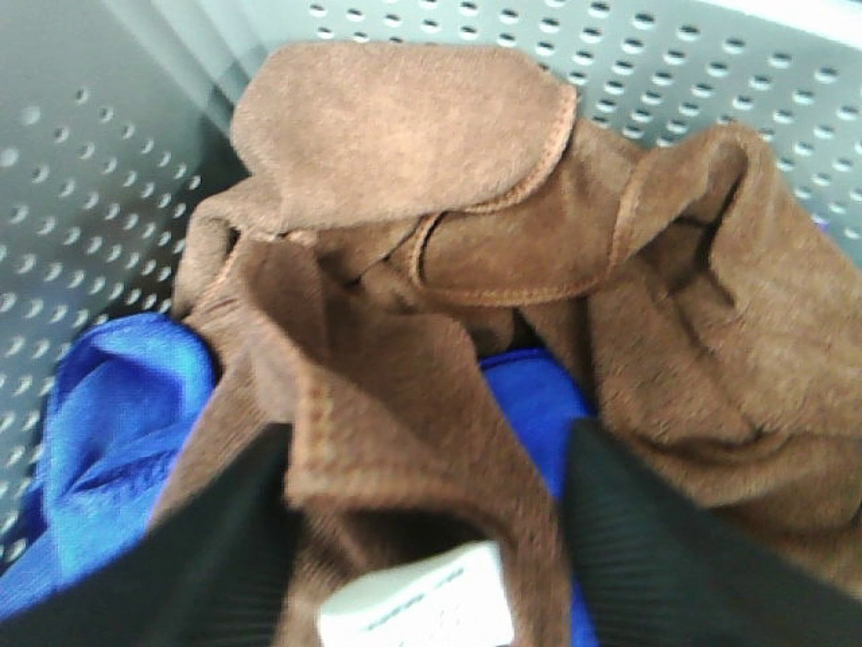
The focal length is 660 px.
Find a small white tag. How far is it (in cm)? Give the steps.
Position in the image: (438, 600)
Endpoints: (319, 625), (504, 591)
Size in the image = √((504 − 319)² + (625 − 591)²) = 188 px
Actual size ≈ 3.4 cm
Distance from the camera = focal length × actual size / size in the image = 660 × 3.4 / 188 = 11.9 cm
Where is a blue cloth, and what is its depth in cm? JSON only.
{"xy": [136, 380], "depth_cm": 19.3}
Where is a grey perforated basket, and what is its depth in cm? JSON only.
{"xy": [121, 90], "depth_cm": 16.8}
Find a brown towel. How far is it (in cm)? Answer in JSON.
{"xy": [668, 270], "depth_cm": 20.1}
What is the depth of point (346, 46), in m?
0.185
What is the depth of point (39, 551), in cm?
18.2
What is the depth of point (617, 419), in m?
0.189
